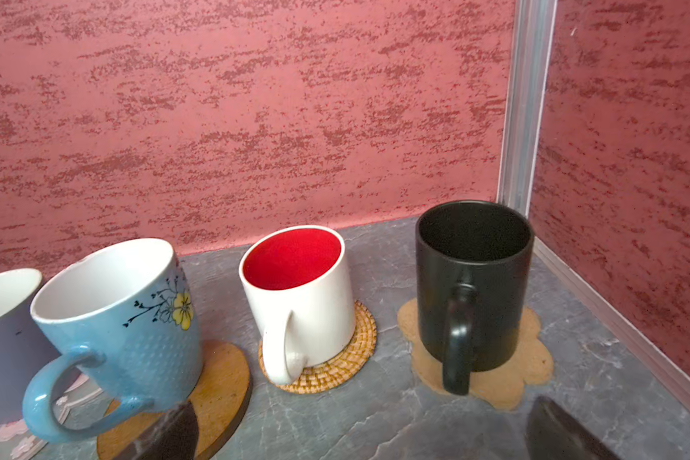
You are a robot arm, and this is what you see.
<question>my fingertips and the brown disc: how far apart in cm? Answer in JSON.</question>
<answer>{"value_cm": 21.1}</answer>
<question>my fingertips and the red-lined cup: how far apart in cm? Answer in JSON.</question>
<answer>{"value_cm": 14.8}</answer>
